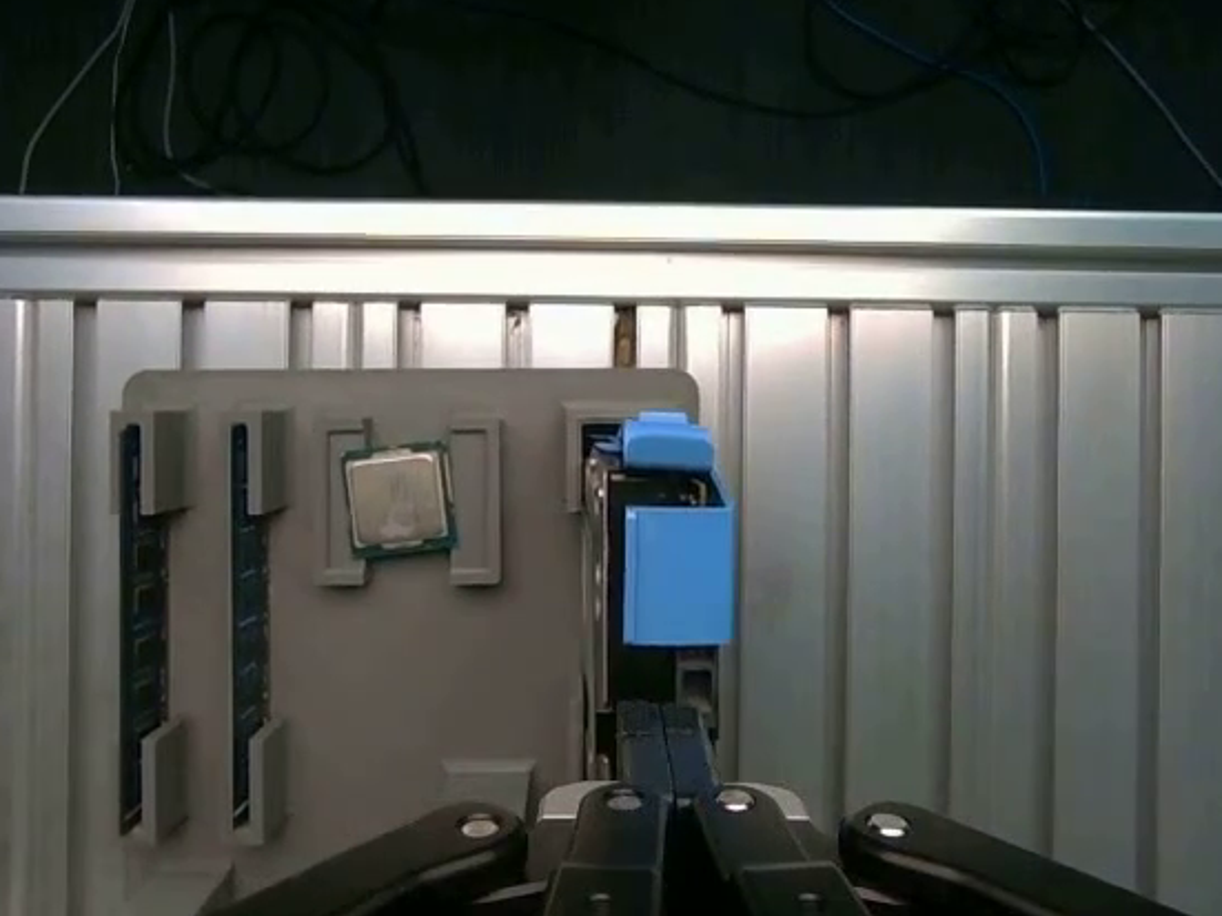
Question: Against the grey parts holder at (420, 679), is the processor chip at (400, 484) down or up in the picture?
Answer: up

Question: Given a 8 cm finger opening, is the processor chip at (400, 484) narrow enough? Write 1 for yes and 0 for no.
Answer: 1

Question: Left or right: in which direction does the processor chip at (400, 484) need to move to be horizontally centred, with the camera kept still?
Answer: right

